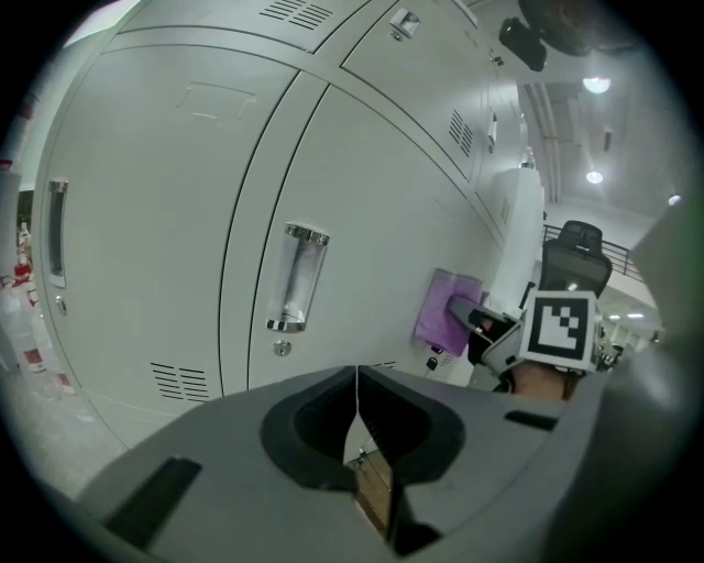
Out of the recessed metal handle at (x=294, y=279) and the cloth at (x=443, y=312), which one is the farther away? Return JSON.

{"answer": "cloth"}

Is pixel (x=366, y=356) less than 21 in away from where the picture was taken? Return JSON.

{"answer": true}

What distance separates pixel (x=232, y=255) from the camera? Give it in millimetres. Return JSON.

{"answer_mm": 119}

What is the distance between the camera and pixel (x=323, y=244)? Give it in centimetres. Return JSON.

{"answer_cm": 15.4}

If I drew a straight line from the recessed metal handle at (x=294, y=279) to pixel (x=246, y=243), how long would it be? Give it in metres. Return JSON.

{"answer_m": 0.053}

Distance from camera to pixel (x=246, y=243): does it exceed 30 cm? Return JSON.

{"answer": false}

